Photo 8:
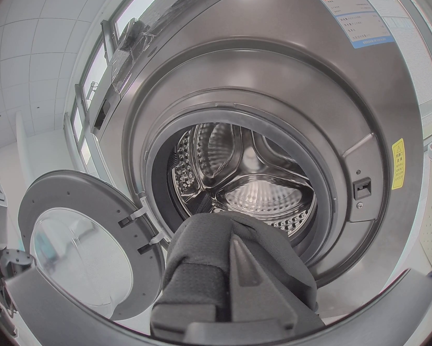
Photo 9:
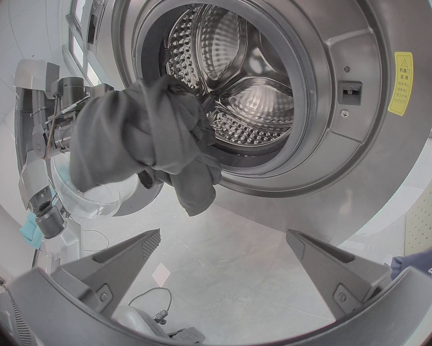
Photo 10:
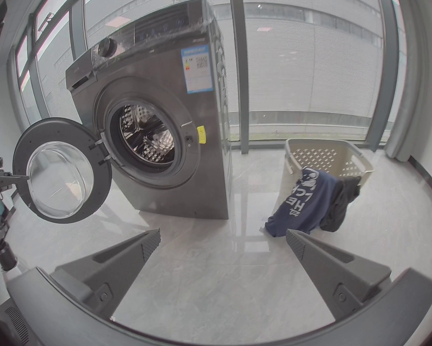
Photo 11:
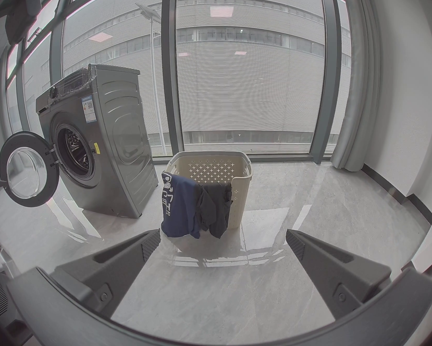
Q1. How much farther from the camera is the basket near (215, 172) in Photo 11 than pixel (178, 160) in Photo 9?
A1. 66.4 cm

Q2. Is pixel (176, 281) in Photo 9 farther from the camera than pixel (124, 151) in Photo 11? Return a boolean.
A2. false

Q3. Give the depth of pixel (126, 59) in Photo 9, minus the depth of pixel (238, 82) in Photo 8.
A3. 6.6 cm

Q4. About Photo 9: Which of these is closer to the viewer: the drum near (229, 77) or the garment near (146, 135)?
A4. the garment

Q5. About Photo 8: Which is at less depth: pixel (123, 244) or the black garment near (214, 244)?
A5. the black garment near (214, 244)

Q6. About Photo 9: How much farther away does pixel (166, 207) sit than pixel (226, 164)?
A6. about 46.6 cm

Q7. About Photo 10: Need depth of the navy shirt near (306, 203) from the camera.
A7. about 42.0 cm

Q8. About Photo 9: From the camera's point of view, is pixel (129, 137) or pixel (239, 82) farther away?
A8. pixel (239, 82)

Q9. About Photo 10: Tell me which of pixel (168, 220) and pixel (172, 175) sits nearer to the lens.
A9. pixel (172, 175)

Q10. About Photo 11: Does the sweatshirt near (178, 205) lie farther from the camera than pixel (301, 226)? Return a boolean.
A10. false

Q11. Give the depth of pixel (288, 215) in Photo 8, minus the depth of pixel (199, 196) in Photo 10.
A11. -14.3 cm

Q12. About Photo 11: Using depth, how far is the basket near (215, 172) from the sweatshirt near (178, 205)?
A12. about 31.7 cm

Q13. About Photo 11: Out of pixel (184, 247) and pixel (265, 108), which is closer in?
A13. pixel (184, 247)

